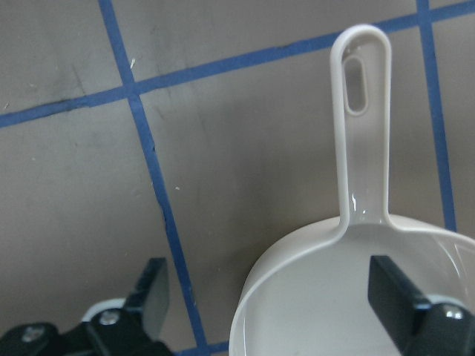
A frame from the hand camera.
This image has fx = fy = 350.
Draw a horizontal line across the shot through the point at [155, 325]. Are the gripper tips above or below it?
Above
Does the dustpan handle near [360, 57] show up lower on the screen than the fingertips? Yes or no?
No
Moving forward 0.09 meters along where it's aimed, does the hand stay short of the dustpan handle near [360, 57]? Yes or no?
Yes
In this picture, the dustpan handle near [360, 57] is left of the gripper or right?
right
